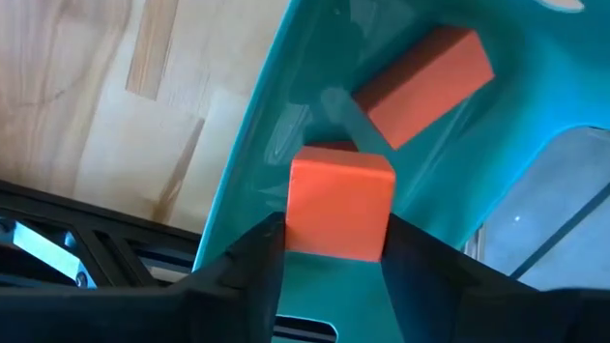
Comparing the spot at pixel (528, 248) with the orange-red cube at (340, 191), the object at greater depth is the spot at pixel (528, 248).
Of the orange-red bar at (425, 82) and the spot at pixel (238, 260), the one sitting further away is the orange-red bar at (425, 82).
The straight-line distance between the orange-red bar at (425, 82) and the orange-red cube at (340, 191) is 0.089 m.
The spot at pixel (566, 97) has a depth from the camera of 0.140 m.
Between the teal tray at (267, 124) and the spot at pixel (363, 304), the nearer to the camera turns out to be the teal tray at (267, 124).
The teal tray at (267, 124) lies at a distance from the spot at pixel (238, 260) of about 0.122 m.
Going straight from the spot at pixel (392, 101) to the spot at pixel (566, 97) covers 0.077 m.
